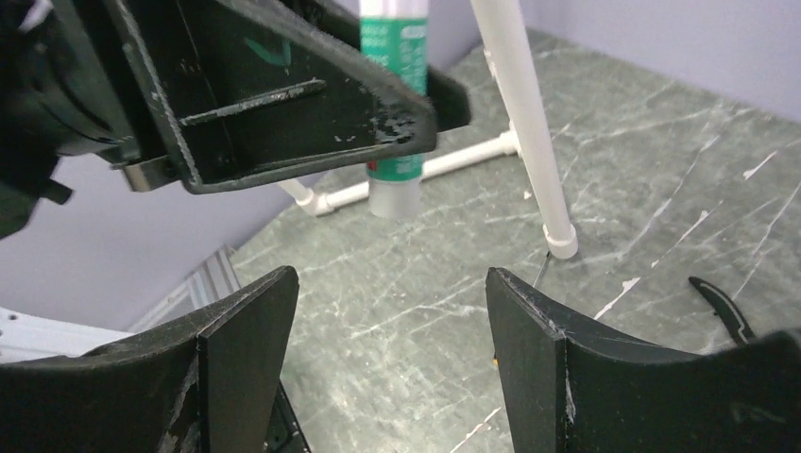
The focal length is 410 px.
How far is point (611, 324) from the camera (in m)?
0.449
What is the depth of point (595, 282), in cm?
47.9
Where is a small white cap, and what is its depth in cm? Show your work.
Location: (396, 203)
Edges: (368, 198), (420, 198)
Size in pixels = 420 − 368 = 52 px
Actual size ≈ 1.8 cm
Distance = focal length × actual size / size in pixels = 410 × 1.8 / 52 = 14.2 cm
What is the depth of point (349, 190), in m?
0.687
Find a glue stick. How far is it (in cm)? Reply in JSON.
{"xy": [393, 18], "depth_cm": 11.1}
